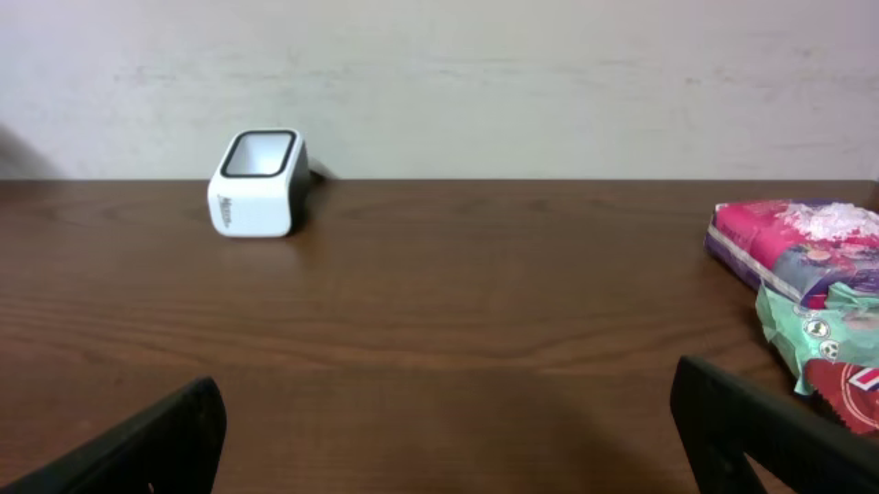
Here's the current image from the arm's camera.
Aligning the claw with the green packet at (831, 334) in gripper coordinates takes 26 cm to the right and 10 cm down.
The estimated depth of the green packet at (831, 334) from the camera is 29 cm.
